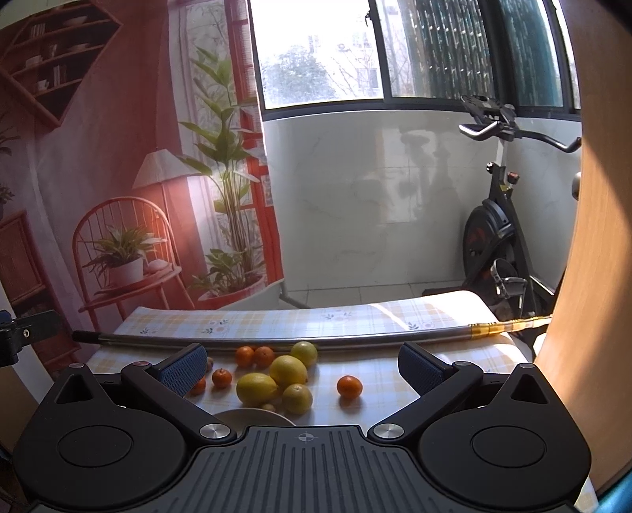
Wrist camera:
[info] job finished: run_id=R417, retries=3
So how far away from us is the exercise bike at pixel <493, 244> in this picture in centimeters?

I'd say 104.5 centimetres.

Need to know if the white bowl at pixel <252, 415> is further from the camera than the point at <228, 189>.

No

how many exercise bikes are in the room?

there is one exercise bike.

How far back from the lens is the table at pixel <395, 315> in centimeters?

Close to 61.8 centimetres.

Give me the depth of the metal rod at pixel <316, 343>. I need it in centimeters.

Maybe 53.7 centimetres.

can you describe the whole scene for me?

a dark gripper is reaching toward a table with a light checked cloth, where yellow and orange fruit sit near a bowl and a long metal rod lies across the far side. behind it there's a pinkish-red wall picture showing a chair, a lamp and potted plants. on the right, an exercise bike stands by a pale tiled wall under bright windows.

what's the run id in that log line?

it's R417

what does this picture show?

a gripper in front of a cloth-covered table with citrus-like fruit on it, in a sunny room with an exercise bike and a decorative wall picture.

